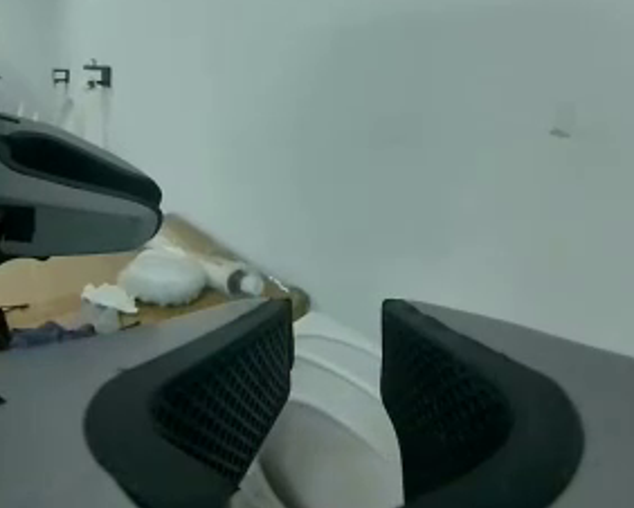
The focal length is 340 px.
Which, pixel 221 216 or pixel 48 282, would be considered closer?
pixel 48 282

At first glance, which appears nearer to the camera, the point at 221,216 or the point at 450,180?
the point at 450,180

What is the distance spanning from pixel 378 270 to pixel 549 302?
0.904ft

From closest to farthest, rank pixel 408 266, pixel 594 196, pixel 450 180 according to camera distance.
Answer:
pixel 594 196, pixel 450 180, pixel 408 266

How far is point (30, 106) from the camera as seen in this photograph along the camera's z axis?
2.458 m

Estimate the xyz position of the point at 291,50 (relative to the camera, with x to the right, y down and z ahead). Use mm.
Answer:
(-56, -390, 579)

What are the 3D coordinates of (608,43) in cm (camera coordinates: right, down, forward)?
(34.9, -22.1, 26.8)

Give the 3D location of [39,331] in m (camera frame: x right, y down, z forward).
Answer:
(-0.488, 0.169, 0.545)

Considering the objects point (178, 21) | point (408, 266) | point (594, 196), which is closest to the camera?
point (594, 196)

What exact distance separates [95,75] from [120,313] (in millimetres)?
1341

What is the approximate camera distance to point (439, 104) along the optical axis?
0.433 meters

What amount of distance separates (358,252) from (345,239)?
3.5 centimetres

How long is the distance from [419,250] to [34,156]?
497 millimetres

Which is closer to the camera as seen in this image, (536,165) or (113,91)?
(536,165)

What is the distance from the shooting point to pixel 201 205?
3.123 feet

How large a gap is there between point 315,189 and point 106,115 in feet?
4.499

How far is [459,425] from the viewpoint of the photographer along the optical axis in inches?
3.12

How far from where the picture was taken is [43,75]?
243.8cm

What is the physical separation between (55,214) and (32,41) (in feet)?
12.450

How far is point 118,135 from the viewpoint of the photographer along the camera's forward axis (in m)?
1.350

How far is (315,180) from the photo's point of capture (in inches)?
25.05

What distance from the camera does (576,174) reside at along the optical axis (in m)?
0.352

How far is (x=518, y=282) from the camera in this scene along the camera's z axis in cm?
44.9
